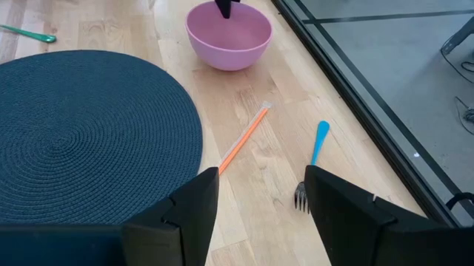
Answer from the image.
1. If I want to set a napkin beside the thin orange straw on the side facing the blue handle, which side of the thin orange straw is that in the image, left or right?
Right.
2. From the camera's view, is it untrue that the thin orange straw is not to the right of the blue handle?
No.
